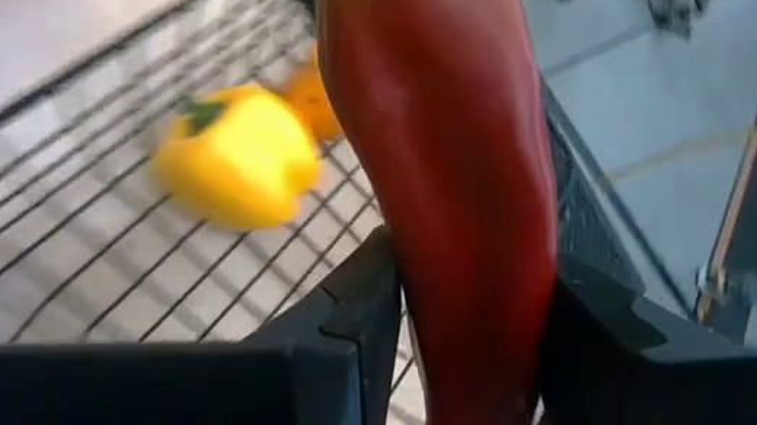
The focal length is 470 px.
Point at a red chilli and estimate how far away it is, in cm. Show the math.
Pixel: (440, 120)
Opposite edges: (366, 173), (547, 133)
Span in pixels = sqrt((547 - 366)**2 + (173 - 133)**2) = 185 px
Physical span ~ 3.2 cm
Distance = focal length * physical span / span in pixels = 470 * 3.2 / 185 = 8.1 cm
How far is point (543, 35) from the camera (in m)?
1.924
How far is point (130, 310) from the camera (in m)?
0.268
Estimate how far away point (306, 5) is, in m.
0.356
